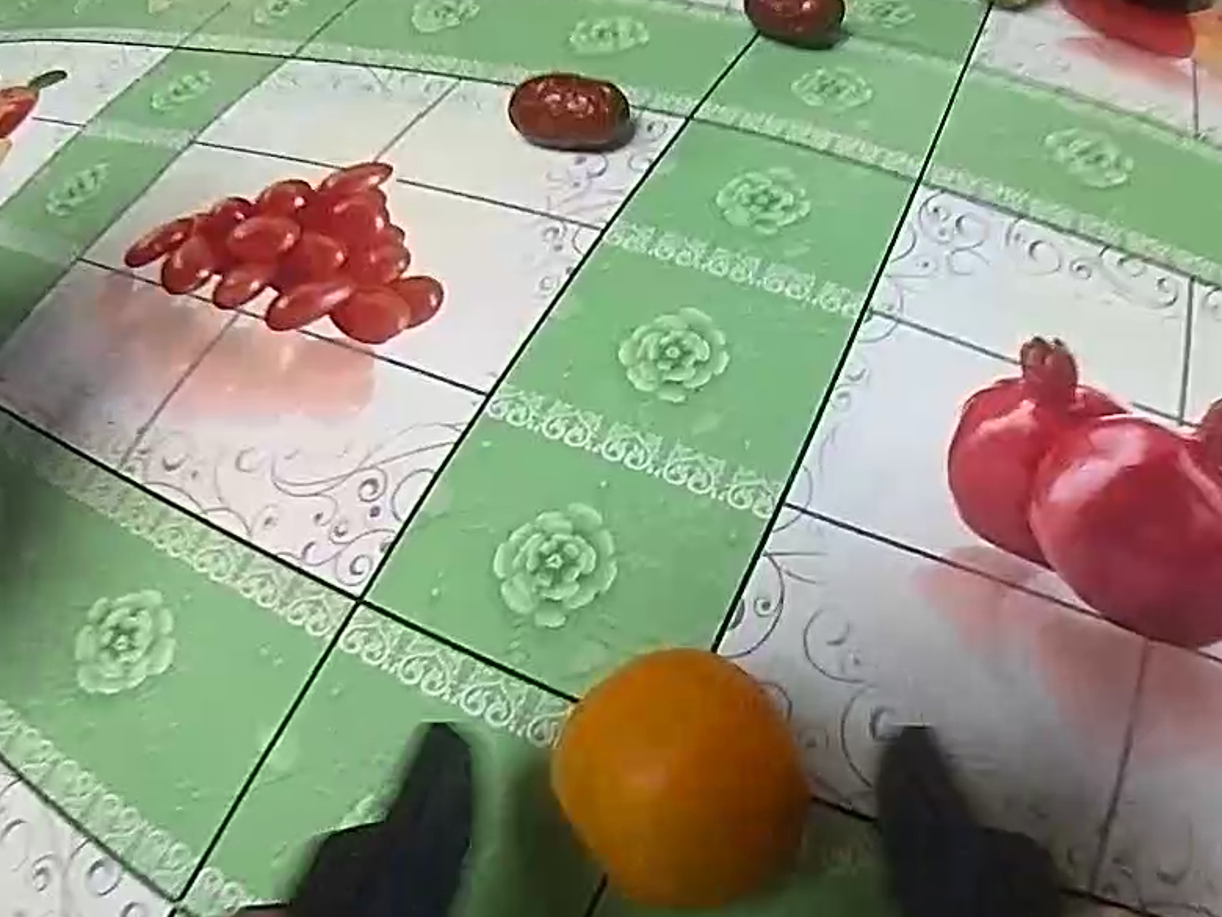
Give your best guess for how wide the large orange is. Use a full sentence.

The large orange measures 1.1 in across.

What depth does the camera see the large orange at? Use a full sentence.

From the look of it, the large orange is 4.3 in from the camera.

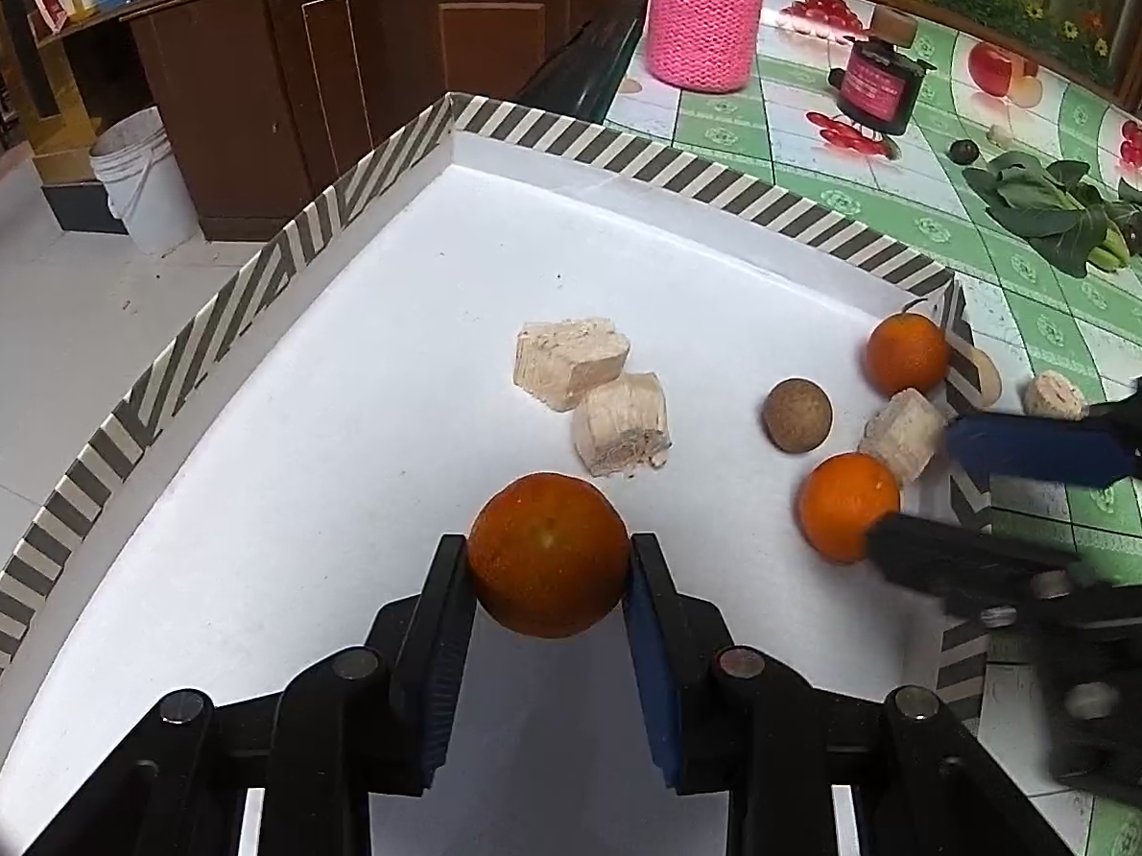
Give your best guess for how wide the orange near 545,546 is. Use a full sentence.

The orange near 545,546 measures 1.2 in across.

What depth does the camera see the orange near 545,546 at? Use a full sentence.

From the look of it, the orange near 545,546 is 4.1 in from the camera.

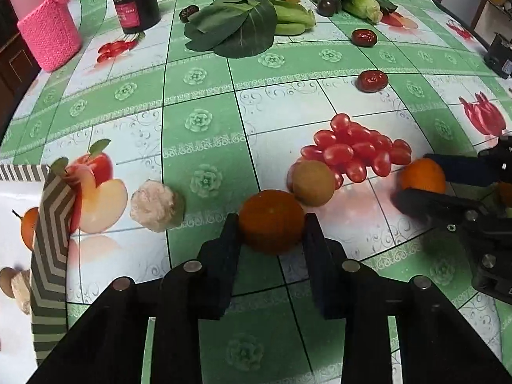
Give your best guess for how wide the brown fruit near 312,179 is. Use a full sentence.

The brown fruit near 312,179 measures 0.9 in across.

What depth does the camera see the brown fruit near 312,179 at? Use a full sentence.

From the look of it, the brown fruit near 312,179 is 4.8 in from the camera.

